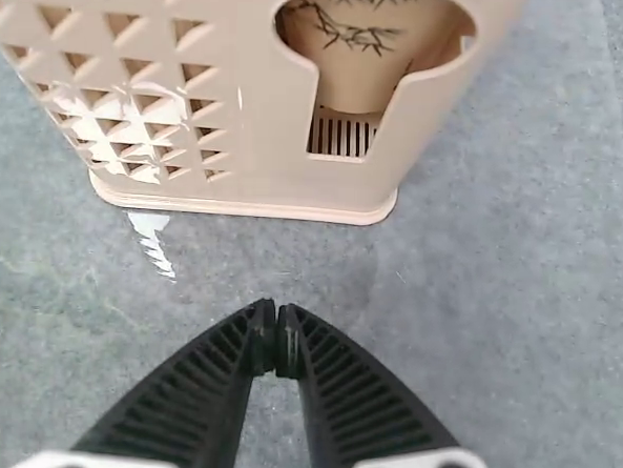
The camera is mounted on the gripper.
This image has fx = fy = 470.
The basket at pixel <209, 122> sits 6.2 inches from the camera.
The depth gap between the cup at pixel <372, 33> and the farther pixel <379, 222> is 4.3 inches.
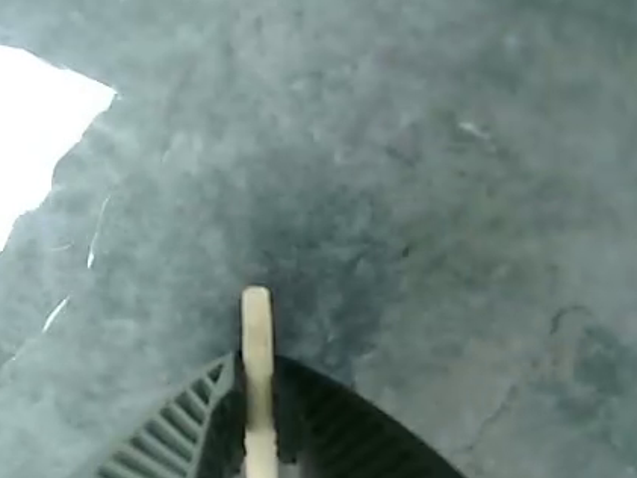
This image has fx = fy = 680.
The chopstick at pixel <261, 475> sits 4.7 inches from the camera.
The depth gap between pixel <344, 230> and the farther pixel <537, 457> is 0.8 inches.
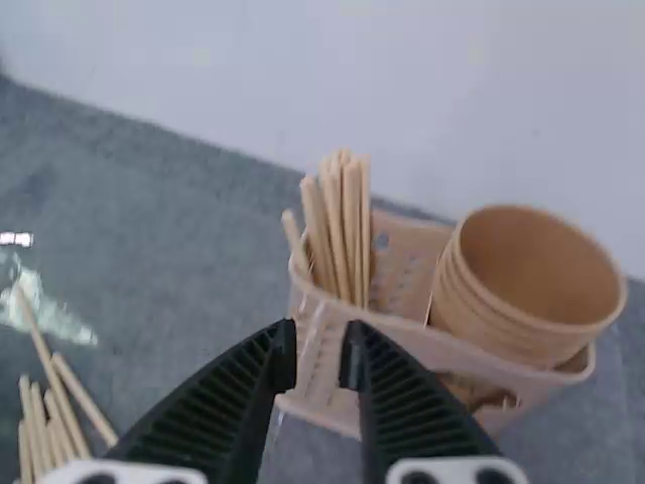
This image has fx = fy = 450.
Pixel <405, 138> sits 18.4 inches from the camera.
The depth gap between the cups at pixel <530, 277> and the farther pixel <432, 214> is 10.3 inches.
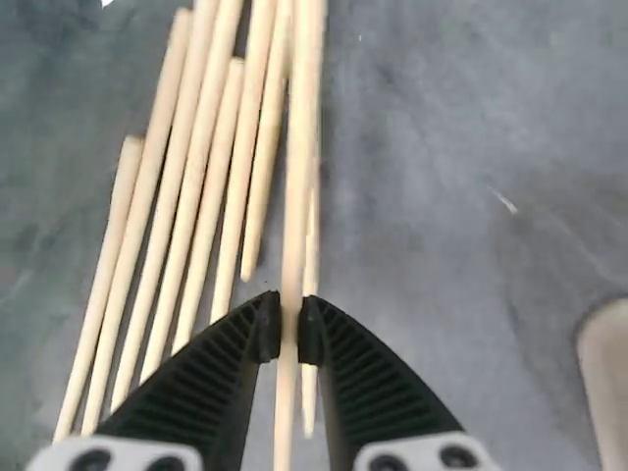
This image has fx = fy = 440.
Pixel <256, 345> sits 4.3 inches from the camera.
